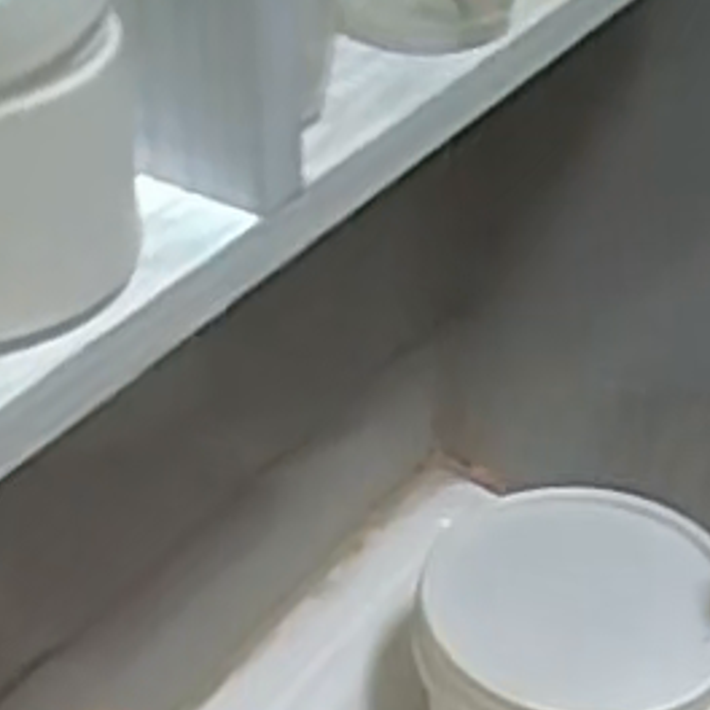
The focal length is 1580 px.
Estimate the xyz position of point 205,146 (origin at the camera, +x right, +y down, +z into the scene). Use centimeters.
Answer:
(-3.5, -4.8, 37.8)

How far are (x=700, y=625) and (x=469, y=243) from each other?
0.19 meters

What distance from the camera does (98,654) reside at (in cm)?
71.8

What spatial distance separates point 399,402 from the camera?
752 millimetres

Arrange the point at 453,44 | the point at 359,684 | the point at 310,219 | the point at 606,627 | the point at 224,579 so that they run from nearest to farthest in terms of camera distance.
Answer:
the point at 310,219, the point at 453,44, the point at 606,627, the point at 359,684, the point at 224,579

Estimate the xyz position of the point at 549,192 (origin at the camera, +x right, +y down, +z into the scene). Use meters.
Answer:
(0.080, -0.066, 0.661)

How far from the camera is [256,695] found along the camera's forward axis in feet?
2.15

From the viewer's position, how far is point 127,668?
72.6 cm

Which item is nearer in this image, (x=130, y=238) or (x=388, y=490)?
(x=130, y=238)

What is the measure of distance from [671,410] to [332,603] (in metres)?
0.17

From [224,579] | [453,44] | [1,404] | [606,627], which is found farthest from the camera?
[224,579]

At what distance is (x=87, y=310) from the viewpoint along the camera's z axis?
0.34 metres

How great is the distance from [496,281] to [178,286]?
0.35 meters

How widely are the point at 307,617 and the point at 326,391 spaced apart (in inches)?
4.14

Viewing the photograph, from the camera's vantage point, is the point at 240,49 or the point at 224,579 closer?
the point at 240,49

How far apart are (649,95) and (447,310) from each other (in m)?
0.14

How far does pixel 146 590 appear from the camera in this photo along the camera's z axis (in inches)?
28.78

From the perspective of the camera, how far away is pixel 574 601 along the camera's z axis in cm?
61.2

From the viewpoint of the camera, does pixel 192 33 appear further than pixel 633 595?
No

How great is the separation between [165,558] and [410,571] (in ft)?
0.38

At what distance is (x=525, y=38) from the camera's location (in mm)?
484

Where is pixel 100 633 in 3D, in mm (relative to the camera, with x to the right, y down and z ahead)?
(-117, 128, 721)

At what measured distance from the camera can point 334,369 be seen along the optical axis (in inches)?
28.33
